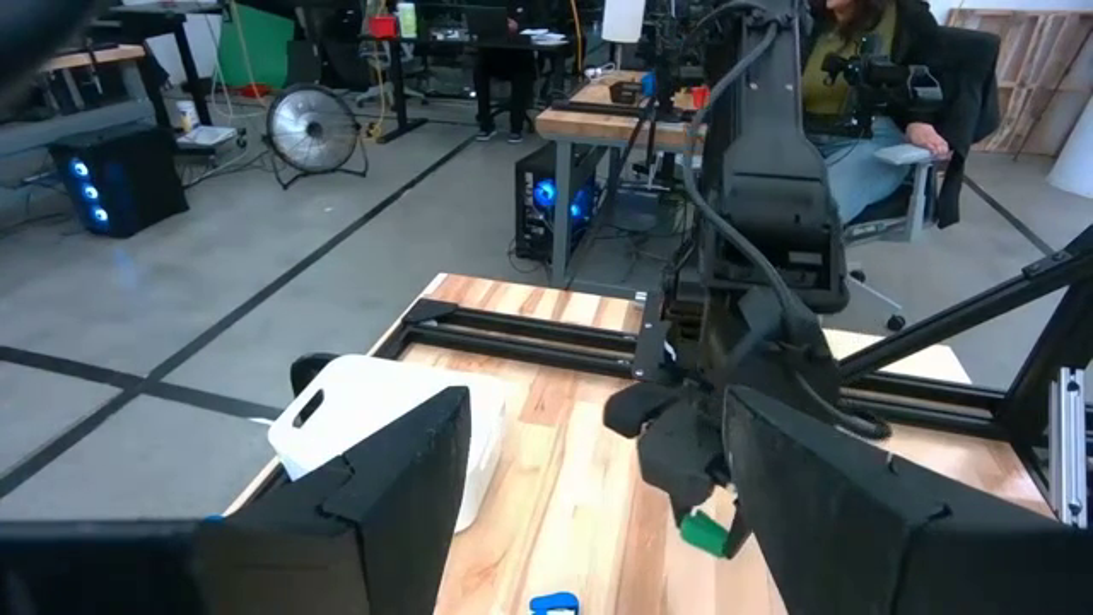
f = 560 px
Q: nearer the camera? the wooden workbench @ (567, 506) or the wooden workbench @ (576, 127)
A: Looks like the wooden workbench @ (567, 506).
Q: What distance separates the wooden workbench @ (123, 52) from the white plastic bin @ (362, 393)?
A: Close to 3630 mm.
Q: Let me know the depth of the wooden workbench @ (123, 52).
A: Estimated at 3048 mm.
